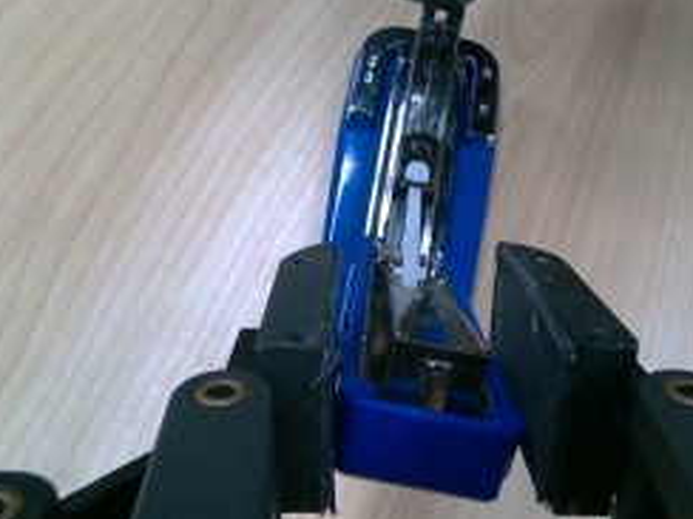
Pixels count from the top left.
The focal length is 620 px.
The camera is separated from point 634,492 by 7.3cm.
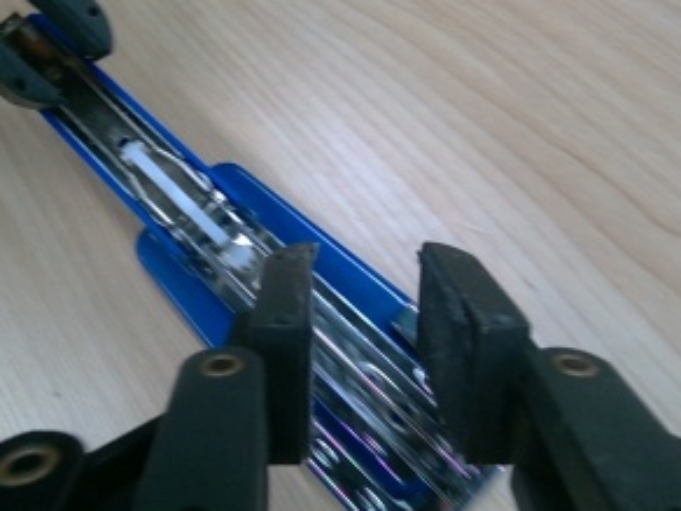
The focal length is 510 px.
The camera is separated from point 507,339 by 6.6cm.
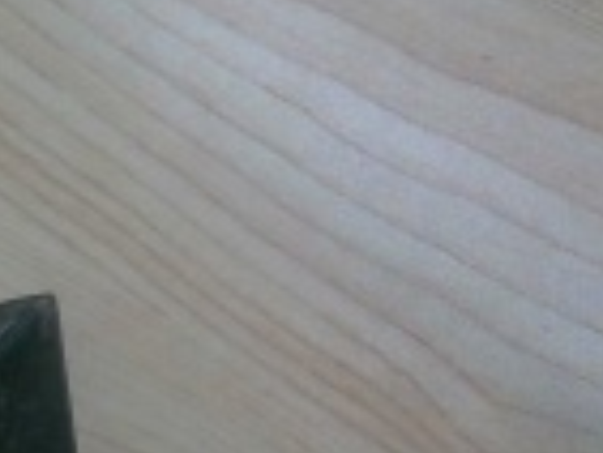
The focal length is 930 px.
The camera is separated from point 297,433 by 16.4cm.
